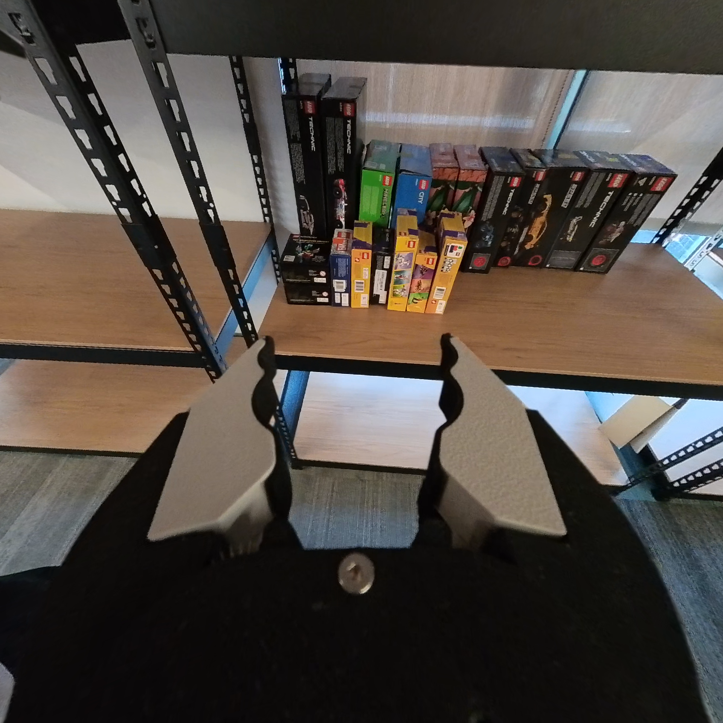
From where the picture was taken, the spot at (514, 248) is about 33.4 in away.
As for the shelf at (548, 324) and the spot at (569, 461), the farther away is the shelf at (548, 324).
The spot at (110, 595) has a depth from the camera of 2.0 in.
The additional distance from the camera to the spot at (654, 112), beyond the spot at (297, 87), is 8.3 in.
Out of the spot at (576, 49) and the spot at (598, 75), closest to the camera is the spot at (576, 49).
The segment joining the shelf at (548, 324) and the spot at (110, 595) has a length of 33.8 in.
A string stretched from the spot at (514, 248) to the spot at (576, 49) would measure 23.5 in.
